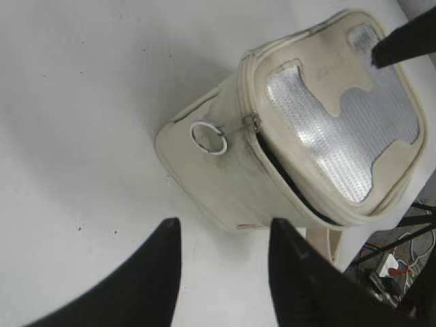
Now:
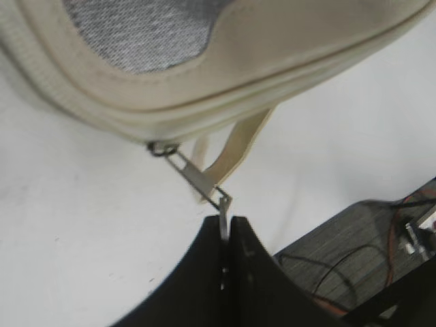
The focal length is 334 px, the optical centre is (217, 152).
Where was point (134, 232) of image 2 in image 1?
[263, 270]
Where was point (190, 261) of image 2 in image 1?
on the gripper
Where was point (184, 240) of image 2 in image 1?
hidden
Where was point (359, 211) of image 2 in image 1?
hidden
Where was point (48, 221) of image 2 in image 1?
[215, 267]
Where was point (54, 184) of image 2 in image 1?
[215, 240]
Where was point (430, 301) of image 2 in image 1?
out of view
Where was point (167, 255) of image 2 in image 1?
hidden
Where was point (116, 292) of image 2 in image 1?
[261, 318]
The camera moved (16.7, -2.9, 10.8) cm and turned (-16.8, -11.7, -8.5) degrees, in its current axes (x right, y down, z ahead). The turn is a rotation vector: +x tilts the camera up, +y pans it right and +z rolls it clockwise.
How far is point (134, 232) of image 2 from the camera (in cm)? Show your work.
Same point in image 1: (263, 270)
Lens distortion: small
Corrected for the turn = (263, 270) rotated by (16.8, 11.7, 8.5) degrees = (320, 181)
Disparity in x = 320 - 134 = 186 px
Pixels from centre = 320 - 217 = 103 px
Depth = (focal length * move right - pixels from centre * move ahead) / disparity = (334 * 16.7 - 103 * 10.8) / 186 = (5577.8 - 1112.4) / 186 = 4465.4 / 186 = 24.0 cm
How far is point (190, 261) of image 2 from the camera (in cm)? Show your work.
Same point in image 1: it moves with the camera, so can't triangulate
Depth by eye ≈ 8.7 cm
